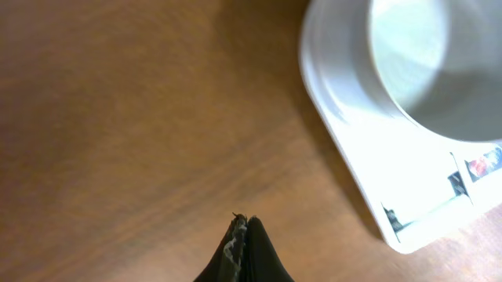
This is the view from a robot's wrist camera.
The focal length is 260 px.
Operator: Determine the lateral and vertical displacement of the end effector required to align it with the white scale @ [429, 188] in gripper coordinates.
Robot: The gripper should go 0.142 metres right and 0.049 metres down.
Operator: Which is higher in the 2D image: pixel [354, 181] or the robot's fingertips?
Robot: In the 2D image, pixel [354, 181] appears higher than the robot's fingertips.
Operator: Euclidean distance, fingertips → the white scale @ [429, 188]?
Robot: 0.177 metres away.
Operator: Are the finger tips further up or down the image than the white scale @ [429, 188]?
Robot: The finger tips are further down in the image.
